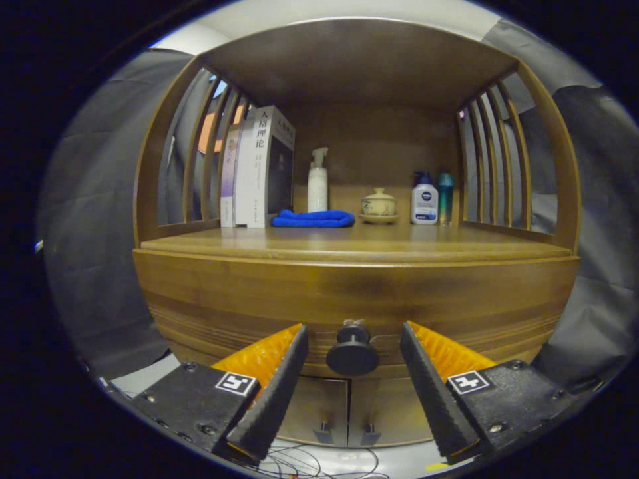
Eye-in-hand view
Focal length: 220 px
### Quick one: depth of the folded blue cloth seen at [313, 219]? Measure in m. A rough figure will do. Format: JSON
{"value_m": 0.37}

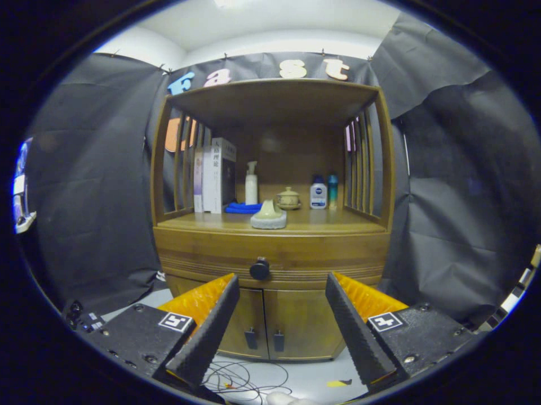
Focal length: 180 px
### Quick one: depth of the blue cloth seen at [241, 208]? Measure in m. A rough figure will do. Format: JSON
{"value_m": 0.56}

